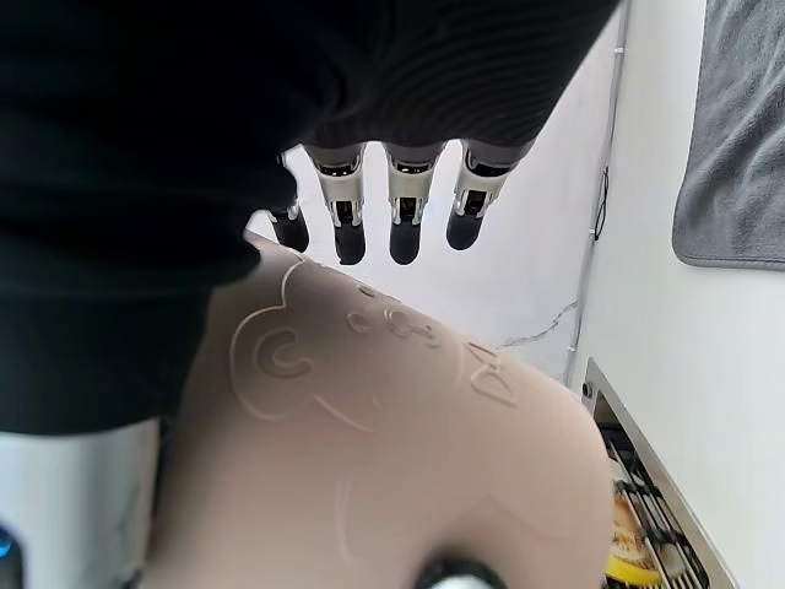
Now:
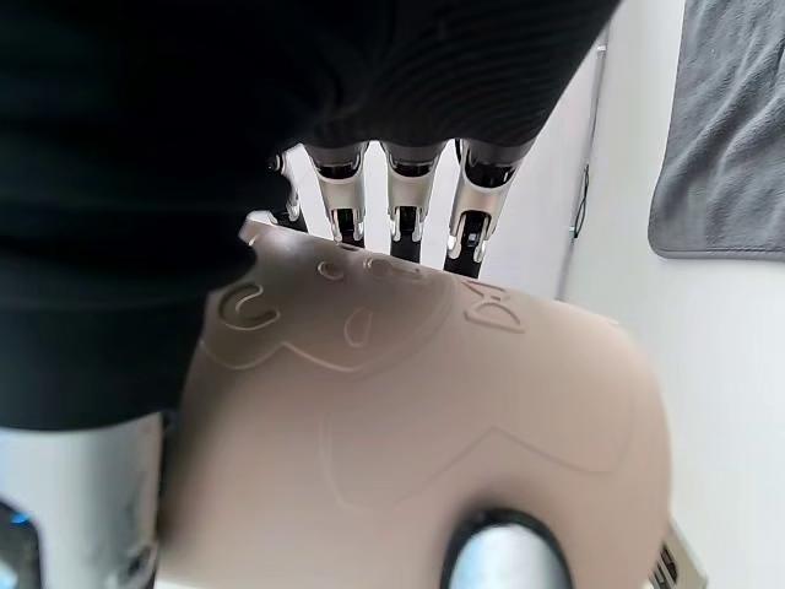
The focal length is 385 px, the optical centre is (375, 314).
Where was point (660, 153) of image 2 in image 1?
[683, 159]
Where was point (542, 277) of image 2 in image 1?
[562, 280]
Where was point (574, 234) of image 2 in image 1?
[595, 237]
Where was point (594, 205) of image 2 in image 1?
[614, 207]
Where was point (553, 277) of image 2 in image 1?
[573, 280]
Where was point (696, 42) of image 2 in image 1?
[718, 48]
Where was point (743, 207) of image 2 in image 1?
[770, 219]
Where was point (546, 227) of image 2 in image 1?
[565, 229]
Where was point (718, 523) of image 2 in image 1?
[746, 533]
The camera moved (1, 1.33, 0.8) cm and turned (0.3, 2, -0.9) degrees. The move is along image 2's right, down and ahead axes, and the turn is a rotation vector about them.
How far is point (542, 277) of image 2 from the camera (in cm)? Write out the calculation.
In image 1: (562, 280)
Lens distortion: small
Corrected for the turn = (562, 280) rotated by (-0.3, -2, 0.9) degrees = (546, 285)
Disparity in y = 285 - 277 = 8 px, too small to triangulate
Depth by eye ≈ 72.7 cm
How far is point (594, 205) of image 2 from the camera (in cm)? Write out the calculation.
In image 1: (614, 207)
Lens distortion: small
Corrected for the turn = (614, 207) rotated by (-0.3, -2, 0.9) degrees = (597, 215)
Disparity in y = 215 - 205 = 10 px
Pixels from centre = 215 - 314 = -99 px
Depth = (focal length * move down - pixels from centre * move ahead) / disparity = (385 * 1.33 - (-99) * 0.8) / 10 = (512.05 - (-79.2)) / 10 = 591.25 / 10 = 59.1 cm
